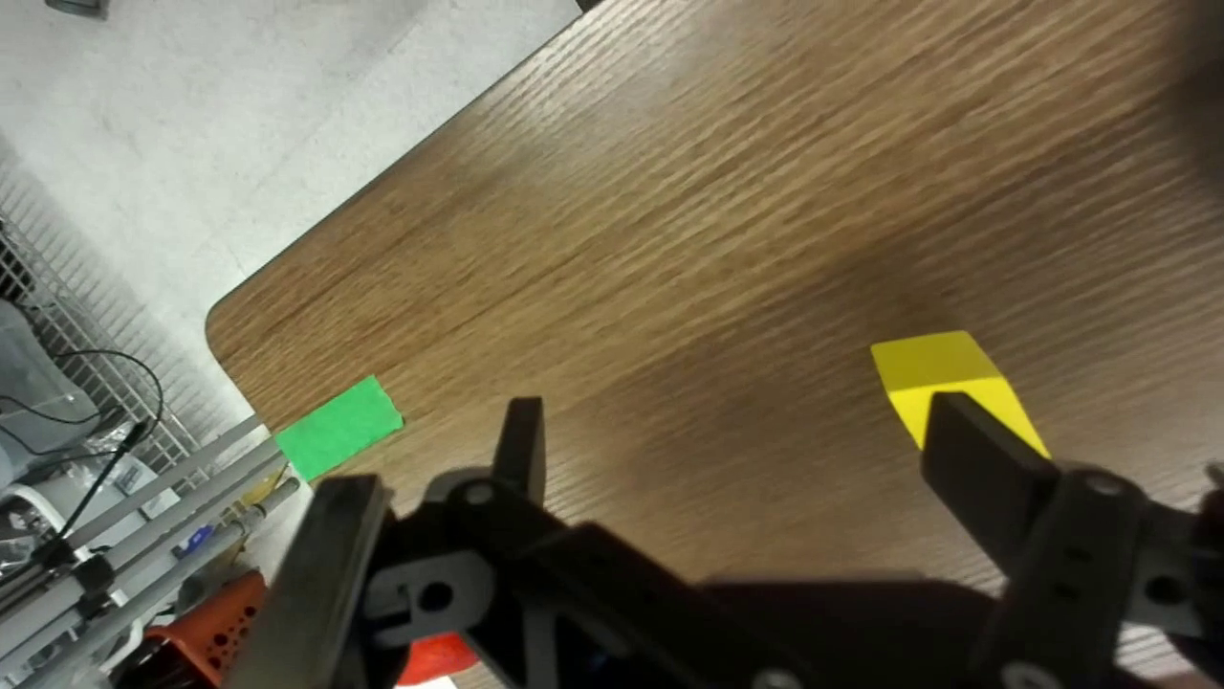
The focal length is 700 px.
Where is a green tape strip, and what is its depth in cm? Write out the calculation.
Location: (359, 417)
Endpoints: (324, 405), (354, 453)
Apparent size = sqrt((354 - 324)**2 + (453 - 405)**2) = 57 px
Physical size ~ 2.3 cm
Distance from the camera = focal length * physical size / apparent size = 700 * 2.3 / 57 = 28.2 cm
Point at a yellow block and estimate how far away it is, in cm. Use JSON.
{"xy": [928, 365], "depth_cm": 19.7}
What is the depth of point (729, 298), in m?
0.23
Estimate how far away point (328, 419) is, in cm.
28.4
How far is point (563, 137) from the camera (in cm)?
22.8
